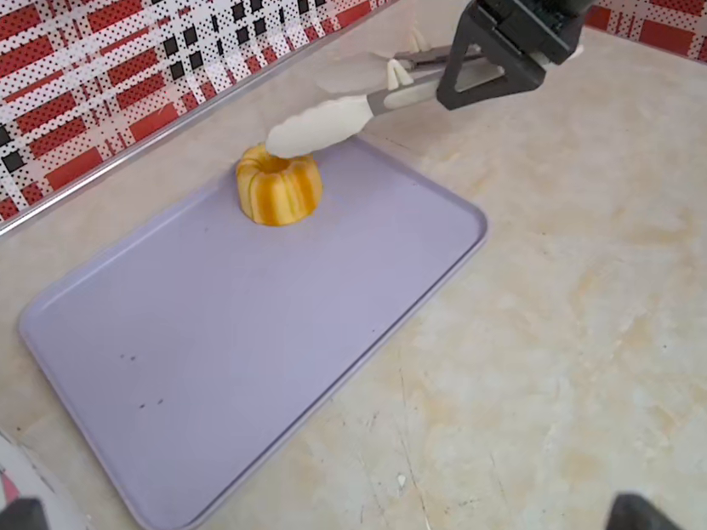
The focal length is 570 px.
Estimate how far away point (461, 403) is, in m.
0.429
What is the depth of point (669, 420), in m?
0.404
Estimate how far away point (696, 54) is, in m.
0.766
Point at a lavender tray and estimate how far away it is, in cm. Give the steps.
Pixel: (208, 329)
Edge pixels: (88, 440), (383, 153)
Span in pixels = √((383 - 88)² + (440 - 153)²) = 412 px
Real span ≈ 38.1 cm
Distance from the camera = focal length × real span / span in pixels = 570 × 38.1 / 412 = 52.7 cm
